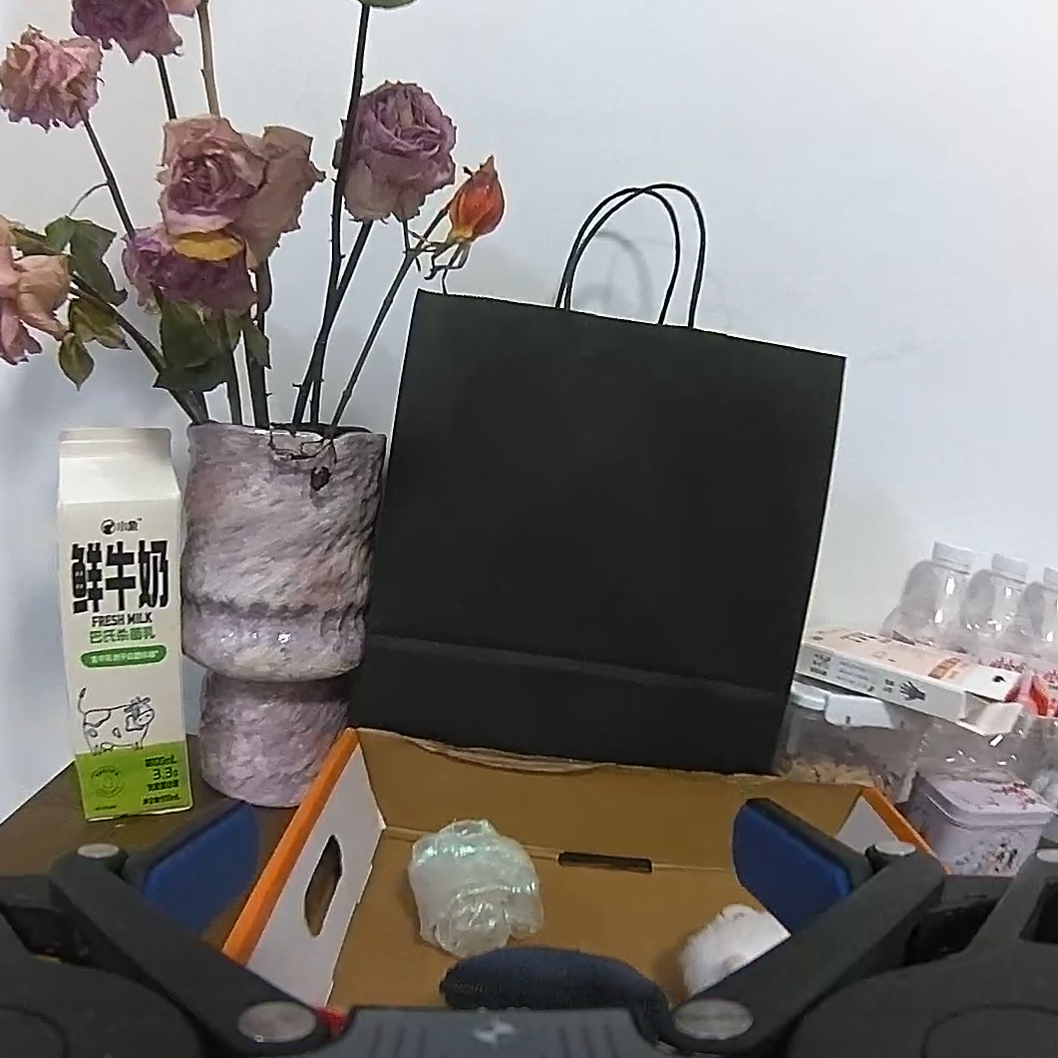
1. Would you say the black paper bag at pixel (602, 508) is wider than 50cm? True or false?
false
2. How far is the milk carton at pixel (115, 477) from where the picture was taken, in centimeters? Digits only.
37.4
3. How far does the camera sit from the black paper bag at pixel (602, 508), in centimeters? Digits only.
40.8
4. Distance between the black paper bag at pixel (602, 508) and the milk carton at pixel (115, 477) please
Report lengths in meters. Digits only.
0.276
